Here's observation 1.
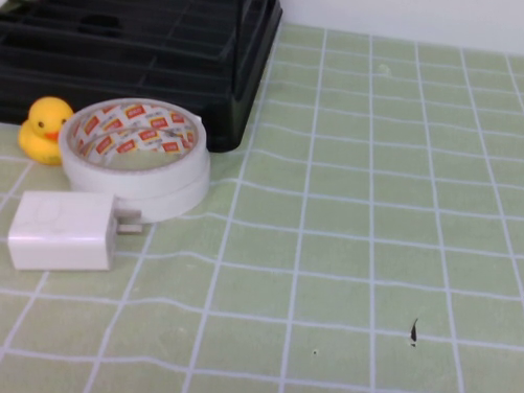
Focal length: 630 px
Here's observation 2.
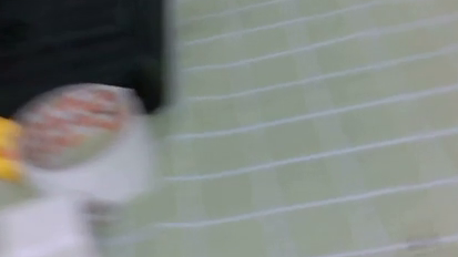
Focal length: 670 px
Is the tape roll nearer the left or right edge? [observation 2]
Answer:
Left
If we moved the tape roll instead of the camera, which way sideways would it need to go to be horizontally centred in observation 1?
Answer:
Right
